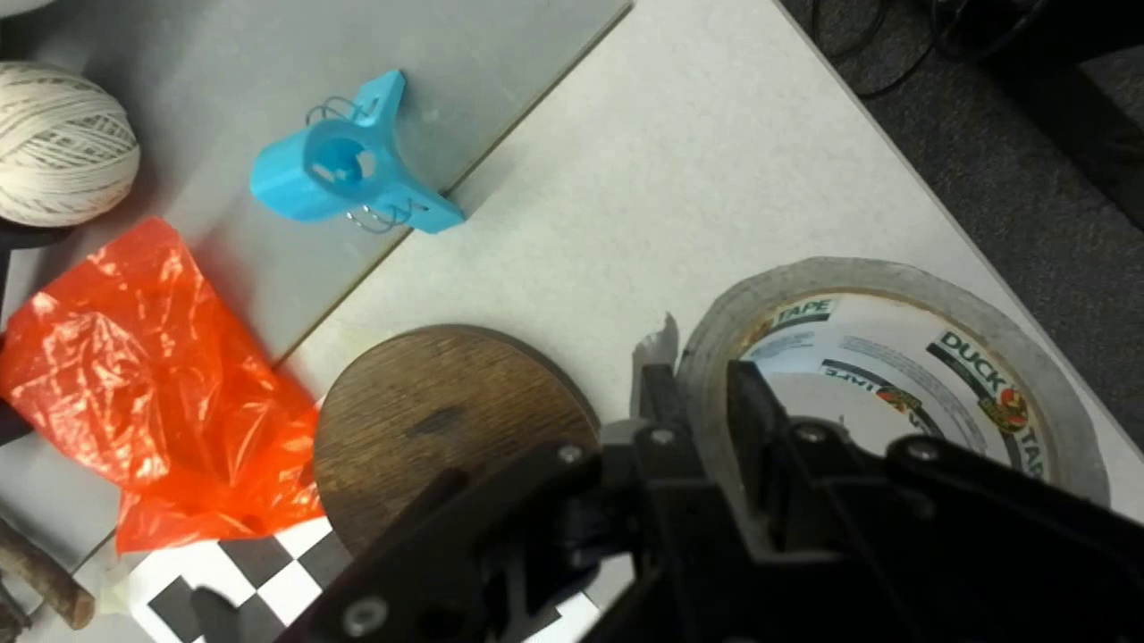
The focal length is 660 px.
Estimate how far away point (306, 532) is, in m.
0.404
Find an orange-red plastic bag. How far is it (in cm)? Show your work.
Position in the image: (162, 385)
Edges: (62, 275), (263, 537)
Size in the image = √((263 - 62)² + (537 - 275)²) = 330 px
True size ≈ 18.4 cm
Depth = focal length · true size / size in the image = 660 · 18.4 / 330 = 36.8 cm
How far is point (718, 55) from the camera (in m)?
0.285
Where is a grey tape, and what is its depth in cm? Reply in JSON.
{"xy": [929, 375], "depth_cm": 19.0}
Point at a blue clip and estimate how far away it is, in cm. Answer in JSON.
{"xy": [349, 169], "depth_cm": 24.6}
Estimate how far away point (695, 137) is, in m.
0.296
